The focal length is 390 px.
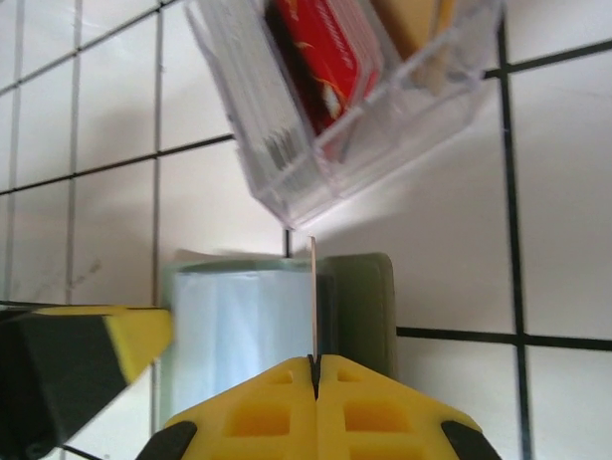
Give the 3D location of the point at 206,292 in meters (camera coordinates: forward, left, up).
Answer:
(0.208, 0.053, -0.033)

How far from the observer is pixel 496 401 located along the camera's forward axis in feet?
0.46

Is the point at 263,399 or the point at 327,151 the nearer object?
the point at 263,399

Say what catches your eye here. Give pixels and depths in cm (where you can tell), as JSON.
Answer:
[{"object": "held card", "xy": [312, 291]}, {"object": "open card holder", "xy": [239, 326], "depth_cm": 19.4}, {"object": "red card", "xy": [323, 52], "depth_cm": 13.2}]

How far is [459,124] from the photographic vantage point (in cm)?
15.5

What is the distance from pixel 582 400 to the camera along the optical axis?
128mm

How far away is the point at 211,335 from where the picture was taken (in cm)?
20.4

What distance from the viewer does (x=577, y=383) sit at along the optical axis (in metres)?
0.13

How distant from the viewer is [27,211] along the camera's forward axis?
337 mm

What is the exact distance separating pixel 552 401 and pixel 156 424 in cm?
21.0

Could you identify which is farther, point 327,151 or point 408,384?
point 408,384

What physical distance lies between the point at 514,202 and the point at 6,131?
0.43 meters

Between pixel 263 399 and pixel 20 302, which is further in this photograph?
pixel 20 302

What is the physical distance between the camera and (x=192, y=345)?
0.21 m

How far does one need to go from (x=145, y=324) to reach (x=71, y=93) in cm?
22.2

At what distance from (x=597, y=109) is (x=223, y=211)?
17.1cm

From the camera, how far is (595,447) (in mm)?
125

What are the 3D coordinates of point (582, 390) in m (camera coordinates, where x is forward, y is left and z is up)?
(0.128, -0.092, -0.053)
